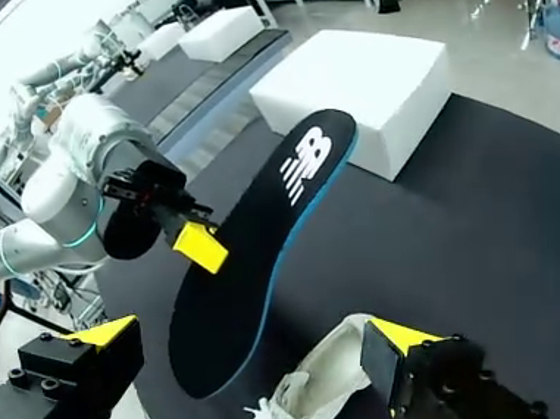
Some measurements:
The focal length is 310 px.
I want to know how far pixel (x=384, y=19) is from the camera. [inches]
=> Approximately 98.1in.
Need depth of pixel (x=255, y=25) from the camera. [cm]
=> The depth is 131.0cm.
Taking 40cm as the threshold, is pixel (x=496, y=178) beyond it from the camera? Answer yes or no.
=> Yes.
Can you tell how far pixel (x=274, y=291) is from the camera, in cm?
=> Approximately 55.0cm.
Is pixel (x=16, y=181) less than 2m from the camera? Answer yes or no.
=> No.
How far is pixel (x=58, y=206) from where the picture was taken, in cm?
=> It's 32.9cm away.
